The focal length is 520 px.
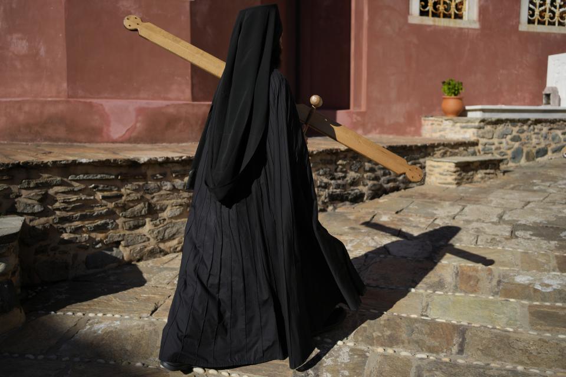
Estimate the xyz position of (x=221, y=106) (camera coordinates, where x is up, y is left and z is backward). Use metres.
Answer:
(0.39, 0.29, -2.48)

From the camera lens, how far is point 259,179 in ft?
8.30

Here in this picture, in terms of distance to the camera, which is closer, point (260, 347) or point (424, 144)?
point (260, 347)

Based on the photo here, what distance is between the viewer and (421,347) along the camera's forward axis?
2816 mm

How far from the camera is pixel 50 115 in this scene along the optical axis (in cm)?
562

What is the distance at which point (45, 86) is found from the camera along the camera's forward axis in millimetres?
5773

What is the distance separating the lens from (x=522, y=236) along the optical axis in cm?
492

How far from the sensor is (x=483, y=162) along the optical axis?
7785 mm

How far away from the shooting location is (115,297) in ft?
11.6

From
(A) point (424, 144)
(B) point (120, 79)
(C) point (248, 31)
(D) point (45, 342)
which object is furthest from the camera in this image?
(A) point (424, 144)

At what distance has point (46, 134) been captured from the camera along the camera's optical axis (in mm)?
5617

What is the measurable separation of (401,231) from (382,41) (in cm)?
441

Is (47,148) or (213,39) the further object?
(213,39)

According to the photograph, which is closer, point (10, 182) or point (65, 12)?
point (10, 182)

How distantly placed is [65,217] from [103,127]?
2066 mm

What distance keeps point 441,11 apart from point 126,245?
7.03 metres

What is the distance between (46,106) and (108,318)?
3330mm

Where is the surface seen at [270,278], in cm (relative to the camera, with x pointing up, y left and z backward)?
(-44, 6, -252)

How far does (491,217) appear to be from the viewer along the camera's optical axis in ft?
18.6

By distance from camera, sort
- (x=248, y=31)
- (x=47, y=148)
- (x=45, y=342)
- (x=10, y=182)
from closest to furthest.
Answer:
(x=248, y=31) < (x=45, y=342) < (x=10, y=182) < (x=47, y=148)

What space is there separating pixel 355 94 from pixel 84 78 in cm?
452

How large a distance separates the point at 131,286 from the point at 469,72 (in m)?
7.40

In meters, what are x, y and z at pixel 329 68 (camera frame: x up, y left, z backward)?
(2.14, -0.82, -9.23)
